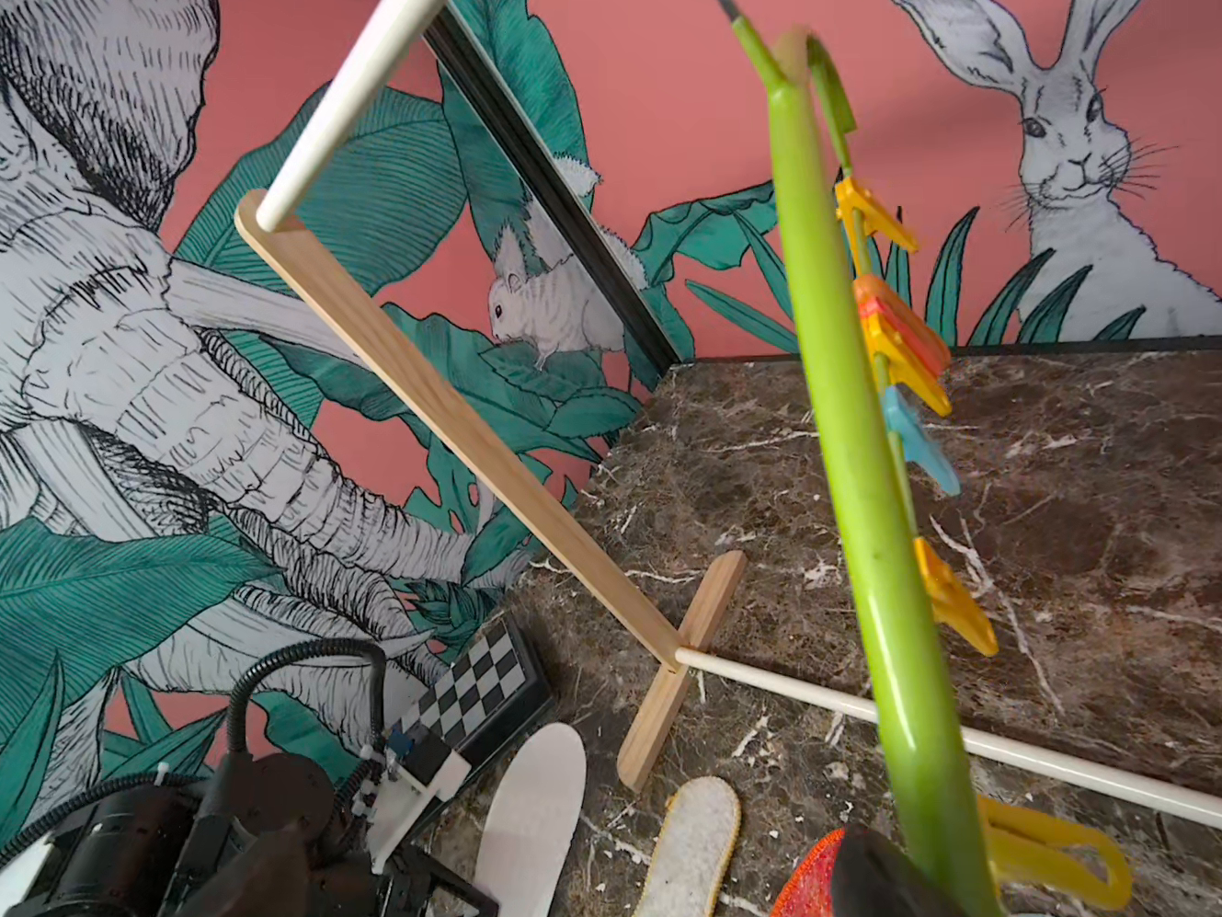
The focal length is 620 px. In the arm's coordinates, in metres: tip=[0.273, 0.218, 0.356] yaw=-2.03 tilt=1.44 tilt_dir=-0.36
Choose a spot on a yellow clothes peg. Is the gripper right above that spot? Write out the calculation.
Yellow clothes peg: at (1038, 866)
Going straight down, the gripper lands: below the picture
Offset right in the picture ≈ 0.059 m
Offset up in the picture ≈ 0.014 m
Picture right, in the arm's axes = (cos(yaw), sin(yaw)) = (cos(-2.03), sin(-2.03)) = (-0.443, -0.896)
Picture up, in the arm's axes = (-sin(yaw), cos(yaw)) = (0.896, -0.443)
Move = offset right × picture right + offset up × picture up = 0.059 × (-0.443, -0.896) + 0.014 × (0.896, -0.443) = (-0.014, -0.059) m
Goal = tip + move = (0.273, 0.218) + (-0.014, -0.059) = (0.259, 0.159) m
Distance to move = √((-0.014)² + (-0.059)²) = 0.061 m
Lined up (within 0.02 m)? 0.061 ≥ 0.02, so no
